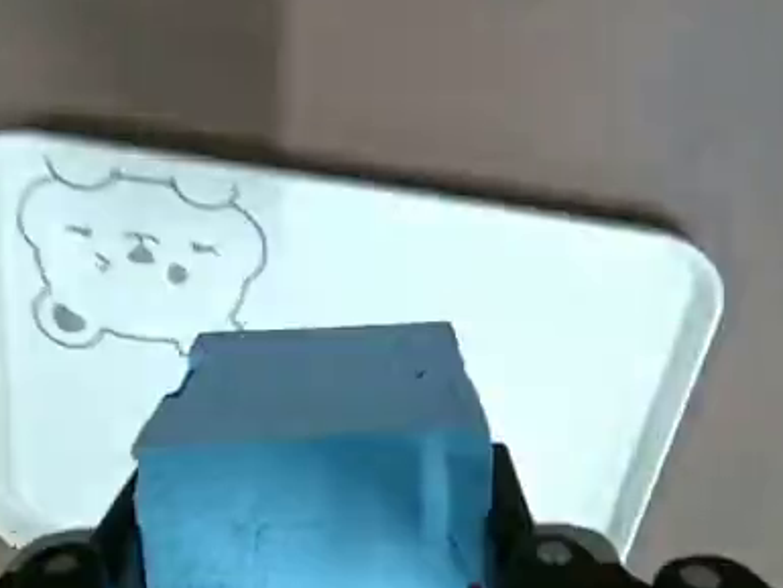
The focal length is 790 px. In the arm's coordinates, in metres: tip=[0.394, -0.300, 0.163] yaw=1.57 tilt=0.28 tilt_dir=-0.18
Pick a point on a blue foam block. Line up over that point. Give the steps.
Blue foam block: pixel (314, 487)
Going straight down, the gripper lands at: (333, 470)
Gap right in the picture: about 0.001 m
Gap up in the picture: about 0.023 m (measured in the arm's xy plane; from this camera angle, the point appears below the landing spot)
Picture right, in the arm's axes = (cos(yaw), sin(yaw)) = (cos(1.57), sin(1.57)) = (0.001, 1.000)
Picture up, in the arm's axes = (-sin(yaw), cos(yaw)) = (-1.000, 0.001)
Move = gap right * picture right + gap up * picture up = 0.001 * (0.001, 1.000) + 0.023 * (-1.000, 0.001) = (-0.023, 0.001) m
Goal = tip + move = (0.394, -0.300) + (-0.023, 0.001) = (0.371, -0.299) m
Length of the move = sqrt((-0.023)^2 + 0.001^2) = 0.023 m
Already lined up (within 0.02 m)? 0.023 >= 0.02, so no
